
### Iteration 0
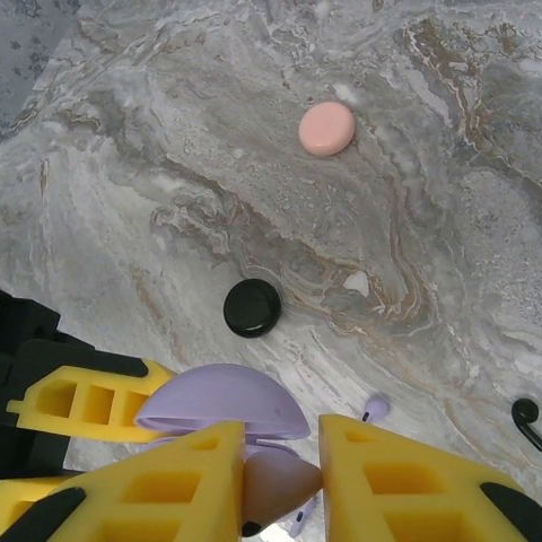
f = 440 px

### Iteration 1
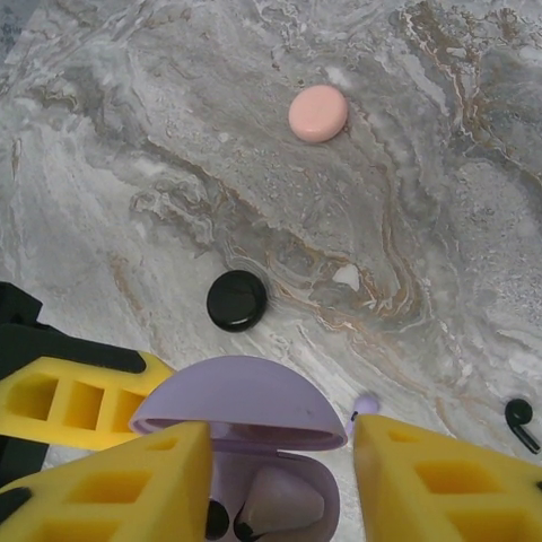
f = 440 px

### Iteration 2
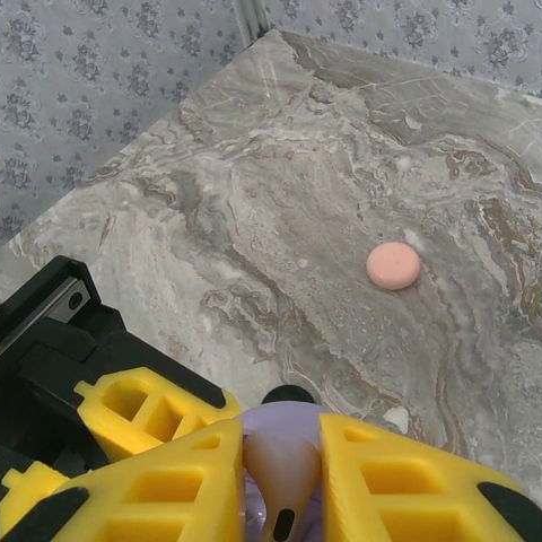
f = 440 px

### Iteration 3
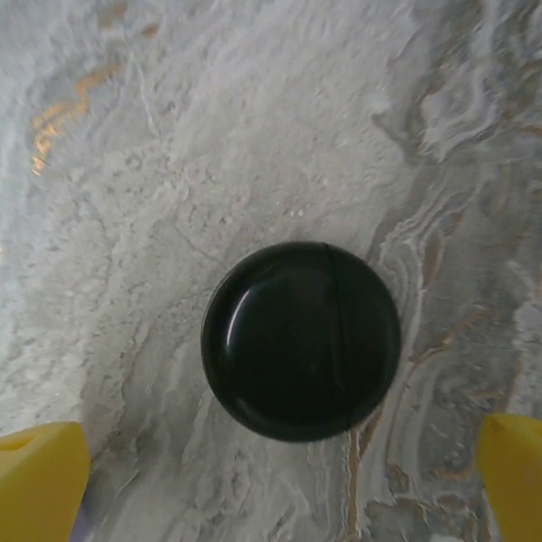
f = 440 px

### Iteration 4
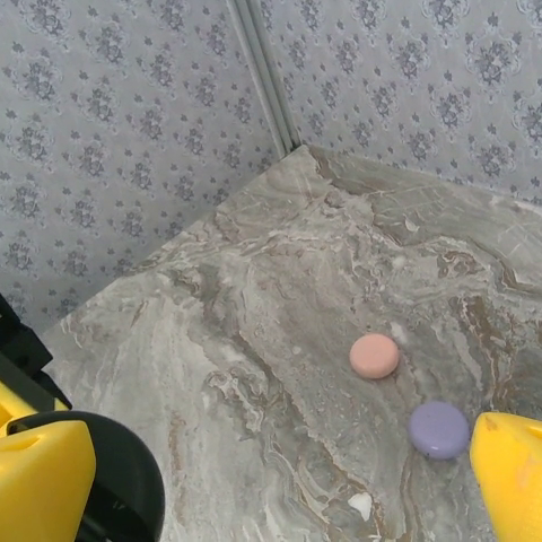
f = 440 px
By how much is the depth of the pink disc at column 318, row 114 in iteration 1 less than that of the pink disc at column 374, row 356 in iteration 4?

83 mm.

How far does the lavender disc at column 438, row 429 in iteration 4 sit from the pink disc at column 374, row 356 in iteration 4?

About 96 mm.

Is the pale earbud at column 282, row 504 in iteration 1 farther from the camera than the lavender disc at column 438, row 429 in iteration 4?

No.

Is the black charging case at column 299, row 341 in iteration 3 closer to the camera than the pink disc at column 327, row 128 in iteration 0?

Yes.

